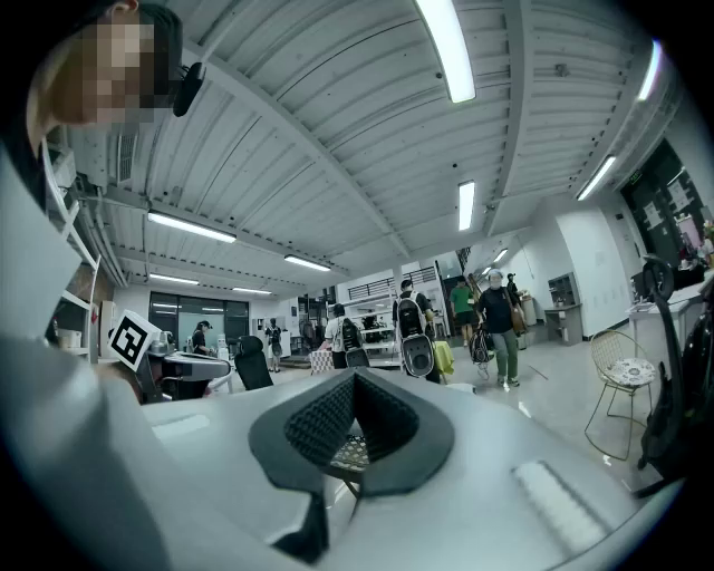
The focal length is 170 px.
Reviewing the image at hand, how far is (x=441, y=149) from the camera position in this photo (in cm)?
148.9

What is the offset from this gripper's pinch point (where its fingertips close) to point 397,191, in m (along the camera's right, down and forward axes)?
(0.602, -1.393, 2.054)

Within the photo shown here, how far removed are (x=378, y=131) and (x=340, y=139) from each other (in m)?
0.382

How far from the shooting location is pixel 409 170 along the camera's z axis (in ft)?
5.892

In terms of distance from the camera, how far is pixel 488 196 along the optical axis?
7.419 ft

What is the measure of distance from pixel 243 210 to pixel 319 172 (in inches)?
48.53

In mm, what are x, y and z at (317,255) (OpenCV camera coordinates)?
(-901, -703, 3865)

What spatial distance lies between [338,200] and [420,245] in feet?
8.632

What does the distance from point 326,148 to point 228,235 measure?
165.2 centimetres

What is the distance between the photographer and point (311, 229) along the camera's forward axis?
2811mm

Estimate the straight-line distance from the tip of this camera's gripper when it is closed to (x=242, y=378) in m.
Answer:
1.439

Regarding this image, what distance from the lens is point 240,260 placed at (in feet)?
10.964

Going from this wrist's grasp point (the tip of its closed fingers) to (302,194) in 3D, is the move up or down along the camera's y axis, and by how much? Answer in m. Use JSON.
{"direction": "up", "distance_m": 1.253}

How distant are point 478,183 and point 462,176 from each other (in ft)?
1.206

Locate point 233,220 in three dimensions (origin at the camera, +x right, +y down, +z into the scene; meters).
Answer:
(-1.860, -1.002, 2.143)

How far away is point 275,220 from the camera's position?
237.7 cm

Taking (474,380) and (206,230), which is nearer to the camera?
(206,230)

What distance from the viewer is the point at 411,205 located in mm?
2503

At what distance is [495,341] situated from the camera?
1.750m

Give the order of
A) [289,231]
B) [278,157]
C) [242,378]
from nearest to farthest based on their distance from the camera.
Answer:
1. [242,378]
2. [278,157]
3. [289,231]

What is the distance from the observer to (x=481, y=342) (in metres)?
1.806

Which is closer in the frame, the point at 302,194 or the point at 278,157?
the point at 278,157

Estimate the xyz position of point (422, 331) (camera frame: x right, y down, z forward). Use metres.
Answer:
(0.777, 0.538, 1.851)

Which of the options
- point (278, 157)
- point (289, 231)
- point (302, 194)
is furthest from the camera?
point (289, 231)

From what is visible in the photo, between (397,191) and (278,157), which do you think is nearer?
(278,157)

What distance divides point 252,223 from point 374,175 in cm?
195.0

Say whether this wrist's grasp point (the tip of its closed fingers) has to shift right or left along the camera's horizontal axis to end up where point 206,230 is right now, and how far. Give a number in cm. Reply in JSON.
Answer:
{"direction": "left", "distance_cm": 184.0}
